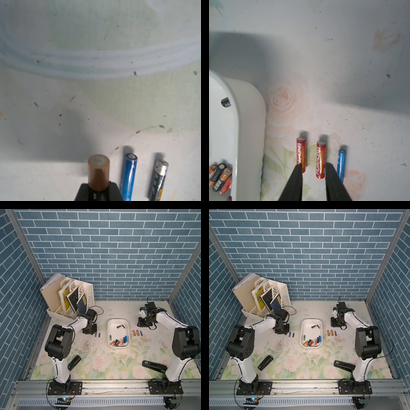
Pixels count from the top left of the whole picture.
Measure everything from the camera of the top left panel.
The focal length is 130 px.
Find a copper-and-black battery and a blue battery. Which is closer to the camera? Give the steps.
Copper-and-black battery: pixel (98, 173), depth ≈ 8.1 cm
Blue battery: pixel (129, 177), depth ≈ 11.0 cm
Comparison: 8.1 < 11.0
Closer to the camera: copper-and-black battery
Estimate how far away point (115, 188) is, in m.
0.085
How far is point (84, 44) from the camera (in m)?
0.093
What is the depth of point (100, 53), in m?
0.095
